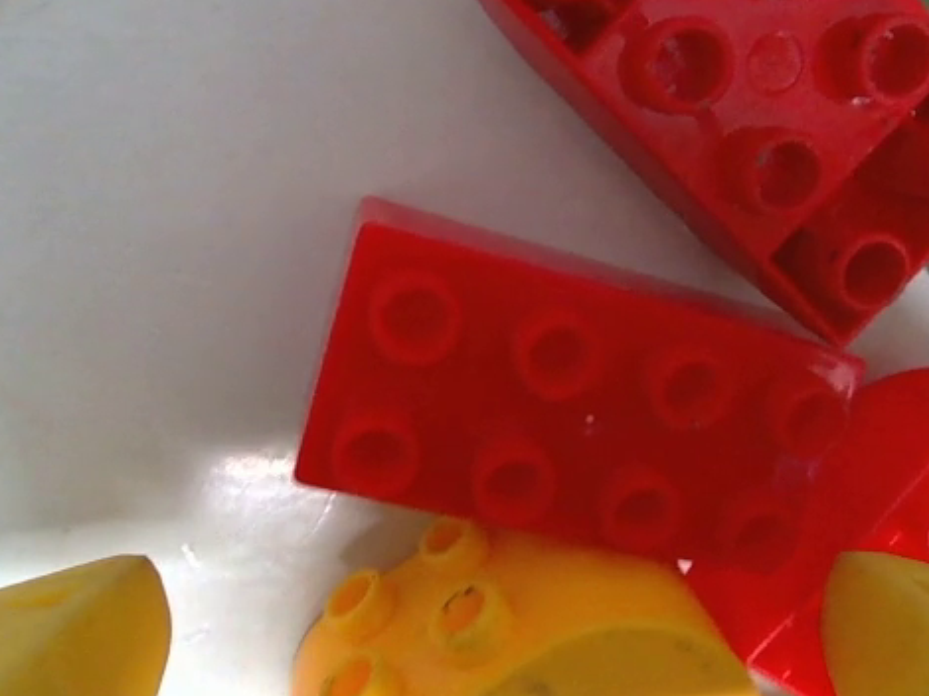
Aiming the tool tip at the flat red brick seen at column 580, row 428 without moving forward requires 0.010 metres right and 0.020 metres up.
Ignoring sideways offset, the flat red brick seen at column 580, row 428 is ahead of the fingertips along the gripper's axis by 0.007 metres.
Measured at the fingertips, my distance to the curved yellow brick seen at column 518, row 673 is 0.011 metres.
